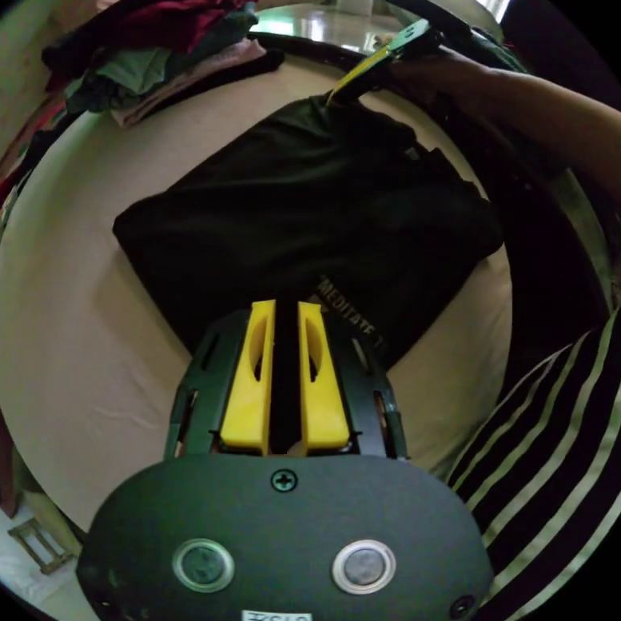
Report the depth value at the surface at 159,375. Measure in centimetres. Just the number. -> 19.5
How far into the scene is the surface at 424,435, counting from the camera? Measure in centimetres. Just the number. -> 22.3
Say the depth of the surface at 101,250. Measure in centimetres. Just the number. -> 19.2
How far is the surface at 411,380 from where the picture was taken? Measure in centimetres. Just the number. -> 22.5
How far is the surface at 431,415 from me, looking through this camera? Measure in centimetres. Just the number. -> 22.7
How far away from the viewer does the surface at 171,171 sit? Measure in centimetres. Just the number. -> 21.3
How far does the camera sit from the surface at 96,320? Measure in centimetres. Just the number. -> 18.9
